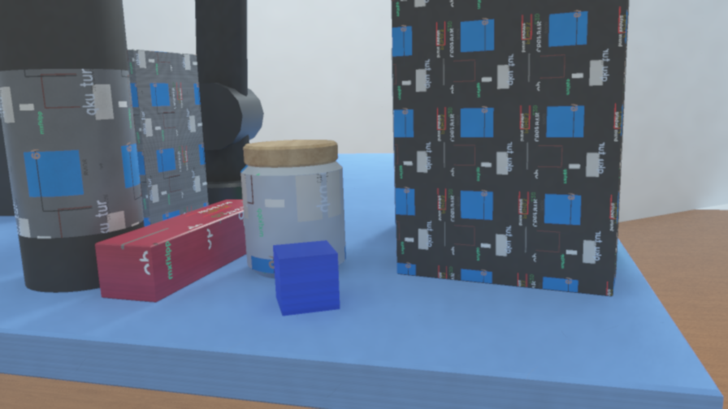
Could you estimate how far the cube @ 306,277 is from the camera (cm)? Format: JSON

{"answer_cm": 35.7}

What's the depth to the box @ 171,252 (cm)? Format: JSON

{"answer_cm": 40.2}

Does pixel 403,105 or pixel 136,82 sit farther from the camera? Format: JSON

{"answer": "pixel 136,82"}

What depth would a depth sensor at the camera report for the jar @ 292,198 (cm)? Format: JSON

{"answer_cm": 41.3}

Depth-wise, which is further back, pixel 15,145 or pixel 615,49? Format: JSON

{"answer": "pixel 15,145"}

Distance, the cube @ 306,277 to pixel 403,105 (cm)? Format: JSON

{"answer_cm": 13.9}

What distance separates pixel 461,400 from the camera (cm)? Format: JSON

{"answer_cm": 28.4}

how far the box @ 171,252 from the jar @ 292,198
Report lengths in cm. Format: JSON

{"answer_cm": 9.1}

